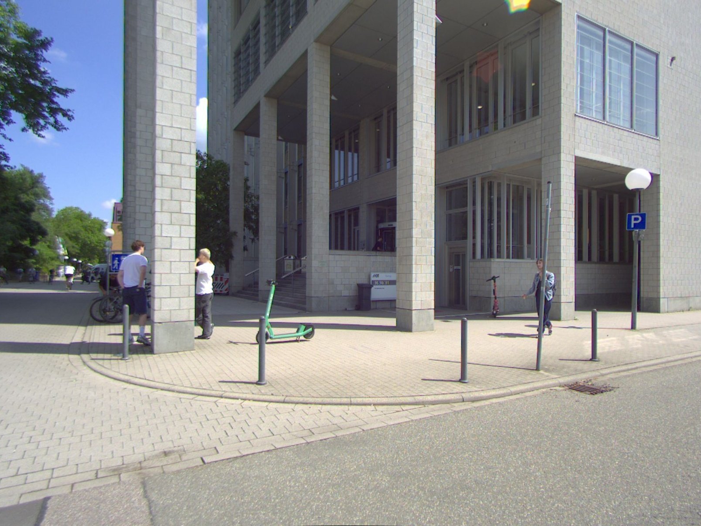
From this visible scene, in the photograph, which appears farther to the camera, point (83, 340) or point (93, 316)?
point (93, 316)

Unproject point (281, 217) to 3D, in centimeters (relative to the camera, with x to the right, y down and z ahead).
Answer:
(-555, -348, 3448)

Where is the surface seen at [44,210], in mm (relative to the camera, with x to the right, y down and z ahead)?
(-51004, -8435, 72234)

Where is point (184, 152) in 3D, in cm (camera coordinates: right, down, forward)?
(-288, -184, 750)

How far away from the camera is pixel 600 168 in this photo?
582 inches

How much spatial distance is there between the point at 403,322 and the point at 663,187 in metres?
12.2

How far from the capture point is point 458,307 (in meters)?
15.9

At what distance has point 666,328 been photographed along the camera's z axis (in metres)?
10.8

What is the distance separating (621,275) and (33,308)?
2295 cm

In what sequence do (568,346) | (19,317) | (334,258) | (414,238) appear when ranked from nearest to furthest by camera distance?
(568,346) < (414,238) < (19,317) < (334,258)

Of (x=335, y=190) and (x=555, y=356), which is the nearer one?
(x=555, y=356)

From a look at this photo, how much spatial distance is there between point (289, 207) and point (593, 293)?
68.3ft

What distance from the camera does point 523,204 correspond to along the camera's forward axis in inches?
645

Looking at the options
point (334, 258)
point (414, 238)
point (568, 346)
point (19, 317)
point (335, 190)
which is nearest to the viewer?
point (568, 346)

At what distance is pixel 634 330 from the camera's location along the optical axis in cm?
1041

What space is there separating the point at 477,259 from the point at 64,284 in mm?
27897

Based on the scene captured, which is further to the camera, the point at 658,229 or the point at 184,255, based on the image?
the point at 658,229

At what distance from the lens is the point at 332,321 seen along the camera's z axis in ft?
35.8

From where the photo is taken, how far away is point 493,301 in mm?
13975

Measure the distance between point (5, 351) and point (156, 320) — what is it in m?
2.84

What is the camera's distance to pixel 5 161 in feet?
73.8

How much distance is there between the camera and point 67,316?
40.2ft

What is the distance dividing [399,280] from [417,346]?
2.35 meters
